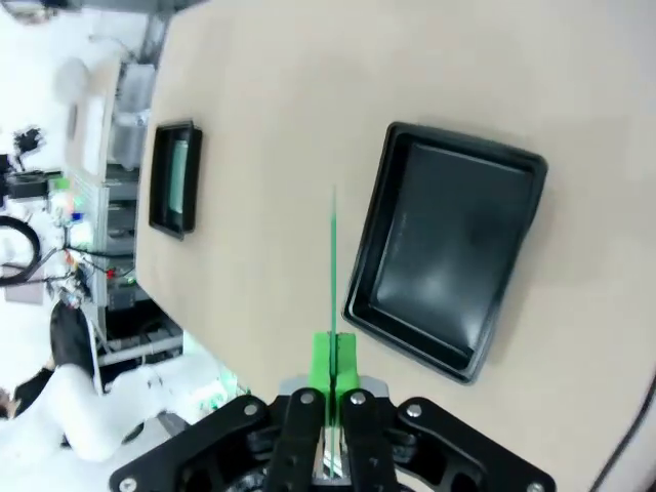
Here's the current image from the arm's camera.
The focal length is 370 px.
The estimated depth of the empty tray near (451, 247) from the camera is 305 mm.
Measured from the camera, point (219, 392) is 792 mm away.
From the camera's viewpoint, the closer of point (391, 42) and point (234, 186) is point (391, 42).
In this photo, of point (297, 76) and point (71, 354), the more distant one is point (71, 354).
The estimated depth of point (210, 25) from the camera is 515 mm.
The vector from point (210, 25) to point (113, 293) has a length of 1539 mm.
